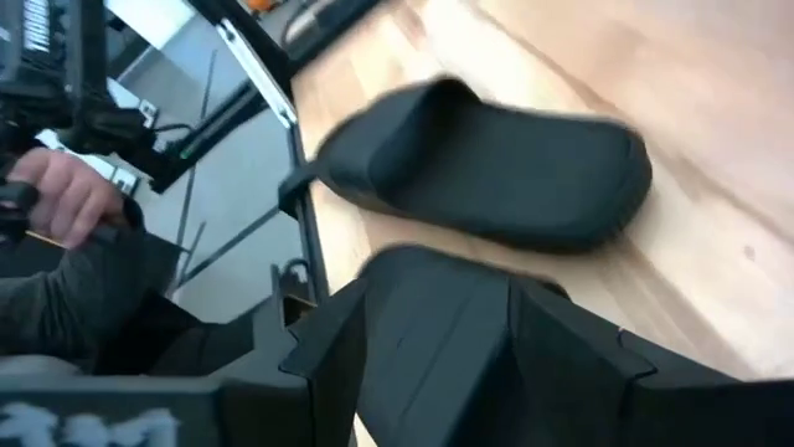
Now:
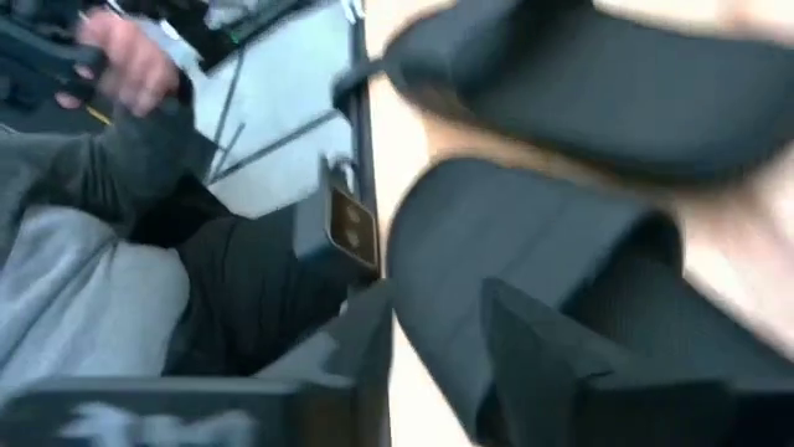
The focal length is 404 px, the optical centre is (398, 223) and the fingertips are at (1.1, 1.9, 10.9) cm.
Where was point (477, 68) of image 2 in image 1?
[390, 168]
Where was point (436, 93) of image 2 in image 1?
[361, 194]
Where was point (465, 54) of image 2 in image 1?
[380, 155]
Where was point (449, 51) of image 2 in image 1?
[365, 159]
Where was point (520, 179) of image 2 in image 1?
[447, 260]
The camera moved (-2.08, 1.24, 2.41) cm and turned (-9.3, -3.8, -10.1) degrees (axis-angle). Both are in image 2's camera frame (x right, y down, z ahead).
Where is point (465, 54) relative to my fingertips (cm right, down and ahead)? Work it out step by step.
Same point in image 1: (380, 155)
Lens distortion: small
Corrected for the turn = (380, 155) rotated by (9.3, 3.8, 10.1) degrees = (425, 86)
Disparity in x = 425 - 465 = -40 px
Pixels from centre = 425 - 398 = 27 px
Depth = (focal length * move right - pixels from centre * move ahead) / disparity = (404 * (-2.08) - 27 * 2.41) / (-40) = (-840.32 - 65.07) / (-40) = -905.39 / (-40) = 22.6 cm
Right of the camera = (x - centre x) * depth / focal length = (465 - 398) * 22.6 / 404 = 3.7 cm
Down from the camera = (y - centre y) * depth / focal length = (54 - 223) * 22.6 / 404 = -9.5 cm
From the fingertips = (right, down, depth) - fingertips = (3.7, -9.5, 22.6) - (1.1, 1.9, 10.9) = (2.6, -11.4, 11.7) cm
Between the fingers? no
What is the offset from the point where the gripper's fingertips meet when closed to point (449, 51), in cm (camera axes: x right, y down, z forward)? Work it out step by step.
Same point in image 1: (365, 159)
Lens distortion: small
Corrected for the turn = (365, 159) rotated by (9.3, 3.8, 10.1) degrees = (409, 87)
Disparity in x = 409 - 449 = -40 px
Pixels from centre = 409 - 398 = 11 px
Depth = (focal length * move right - pixels from centre * move ahead) / disparity = (404 * (-2.08) - 11 * 2.41) / (-40) = (-840.32 - 26.51) / (-40) = -866.83 / (-40) = 21.7 cm
Right of the camera = (x - centre x) * depth / focal length = (449 - 398) * 21.7 / 404 = 2.7 cm
Down from the camera = (y - centre y) * depth / focal length = (51 - 223) * 21.7 / 404 = -9.2 cm
From the fingertips = (right, down, depth) - fingertips = (2.7, -9.2, 21.7) - (1.1, 1.9, 10.9) = (1.6, -11.1, 10.8) cm
Between the fingers? no
